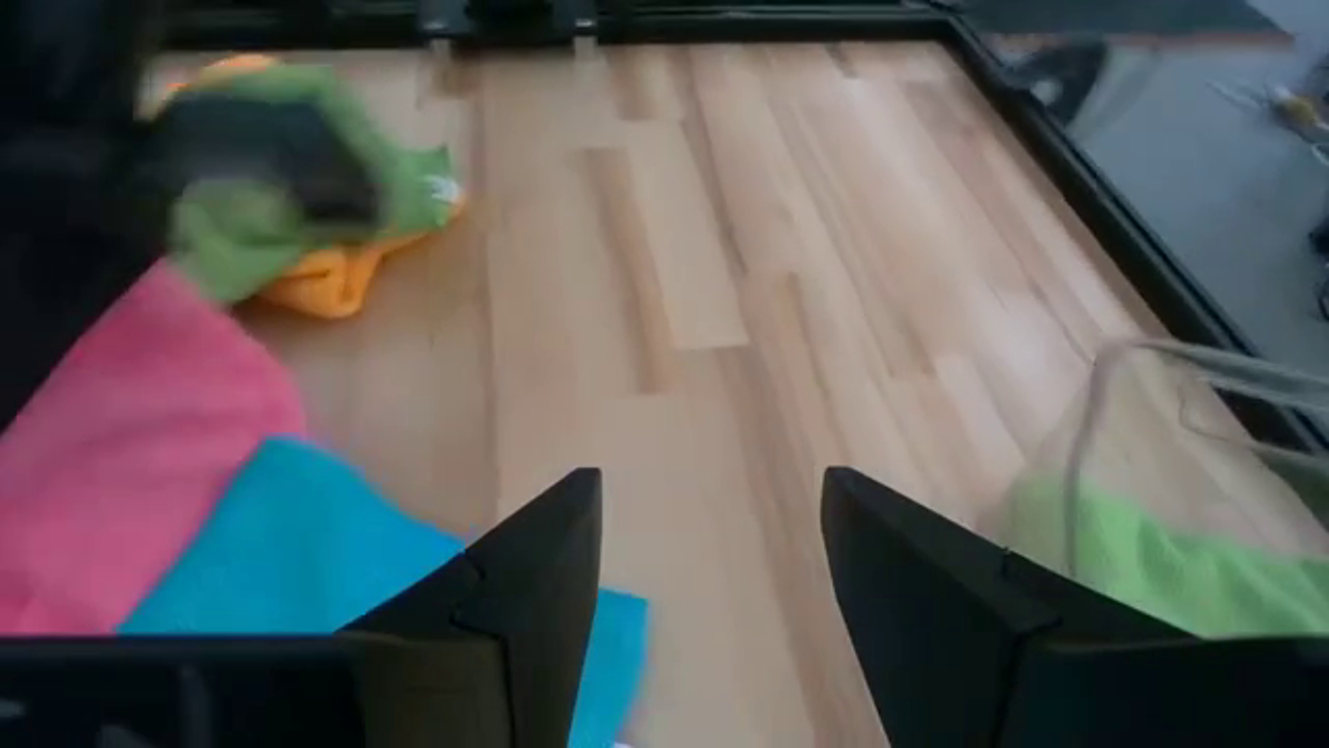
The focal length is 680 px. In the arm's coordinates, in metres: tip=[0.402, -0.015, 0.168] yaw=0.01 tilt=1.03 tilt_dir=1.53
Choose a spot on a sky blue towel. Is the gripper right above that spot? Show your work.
Sky blue towel: at (306, 549)
Where the gripper would land: (649, 728)
Gap right in the picture ≈ -0.128 m
Gap up in the picture ≈ 0.050 m
Picture right, in the arm's axes = (cos(yaw), sin(yaw)) = (cos(0.01), sin(0.01)) = (1.000, 0.010)
Picture up, in the arm's axes = (-sin(yaw), cos(yaw)) = (-0.010, 1.000)
Move = gap right * picture right + gap up * picture up = -0.128 * (1.000, 0.010) + 0.050 * (-0.010, 1.000) = (-0.129, 0.049) m
Target = tip + move = (0.402, -0.015) + (-0.129, 0.049) = (0.273, 0.034) m
Distance to move = sqrt((-0.129)^2 + 0.049^2) = 0.138 m
Lined up (within 0.02 m)? 0.138 >= 0.02, so no
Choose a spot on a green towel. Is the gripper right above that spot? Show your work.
Green towel: at (1211, 584)
Where the gripper would land: (649, 728)
Gap right in the picture ≈ 0.219 m
Gap up in the picture ≈ 0.048 m
Picture right, in the arm's axes = (cos(yaw), sin(yaw)) = (cos(0.01), sin(0.01)) = (1.000, 0.010)
Picture up, in the arm's axes = (-sin(yaw), cos(yaw)) = (-0.010, 1.000)
Move = gap right * picture right + gap up * picture up = 0.219 * (1.000, 0.010) + 0.048 * (-0.010, 1.000) = (0.219, 0.050) m
Target = tip + move = (0.402, -0.015) + (0.219, 0.050) = (0.621, 0.035) m
Distance to move = sqrt(0.219^2 + 0.050^2) = 0.225 m
Lined up (within 0.02 m)? 0.225 >= 0.02, so no
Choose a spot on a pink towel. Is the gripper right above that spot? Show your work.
Pink towel: at (163, 397)
Where the gripper would land: (649, 728)
Gap right in the picture ≈ -0.199 m
Gap up in the picture ≈ 0.108 m
Picture right, in the arm's axes = (cos(yaw), sin(yaw)) = (cos(0.01), sin(0.01)) = (1.000, 0.010)
Picture up, in the arm's axes = (-sin(yaw), cos(yaw)) = (-0.010, 1.000)
Move = gap right * picture right + gap up * picture up = -0.199 * (1.000, 0.010) + 0.108 * (-0.010, 1.000) = (-0.200, 0.106) m
Target = tip + move = (0.402, -0.015) + (-0.200, 0.106) = (0.202, 0.091) m
Distance to move = sqrt((-0.200)^2 + 0.106^2) = 0.226 m
Lined up (within 0.02 m)? 0.226 >= 0.02, so no
